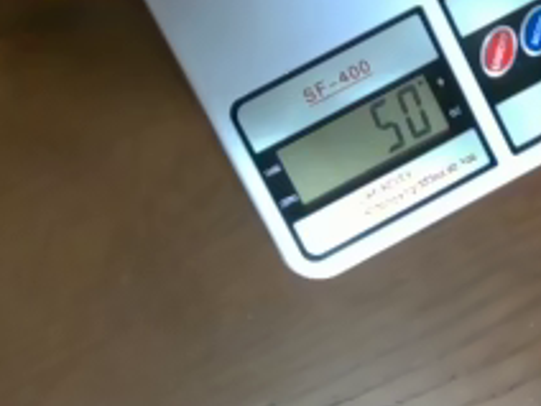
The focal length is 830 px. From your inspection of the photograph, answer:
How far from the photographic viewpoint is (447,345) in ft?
0.89

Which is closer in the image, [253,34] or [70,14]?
[253,34]

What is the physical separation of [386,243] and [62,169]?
0.352ft

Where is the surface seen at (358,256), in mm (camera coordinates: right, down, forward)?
(28, 17, 257)

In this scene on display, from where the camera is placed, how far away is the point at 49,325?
0.886 ft

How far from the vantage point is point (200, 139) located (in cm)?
27.3

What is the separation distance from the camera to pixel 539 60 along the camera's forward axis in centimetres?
25.8

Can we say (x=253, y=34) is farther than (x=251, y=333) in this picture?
No

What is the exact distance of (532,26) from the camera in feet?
0.84

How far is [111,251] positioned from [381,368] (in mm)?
96

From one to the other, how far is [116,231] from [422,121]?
0.342 ft

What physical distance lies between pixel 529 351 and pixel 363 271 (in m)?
0.06

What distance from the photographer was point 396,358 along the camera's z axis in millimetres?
271

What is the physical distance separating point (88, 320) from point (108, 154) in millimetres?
54

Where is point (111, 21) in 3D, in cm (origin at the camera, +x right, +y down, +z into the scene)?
(-5.2, -5.9, 27.4)

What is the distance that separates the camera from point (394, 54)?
10.01 inches

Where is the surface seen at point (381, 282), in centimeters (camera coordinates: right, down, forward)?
(3.7, 2.6, 27.2)

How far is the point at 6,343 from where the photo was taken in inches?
10.62

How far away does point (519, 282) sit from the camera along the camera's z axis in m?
0.27

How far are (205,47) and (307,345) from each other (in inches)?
3.97
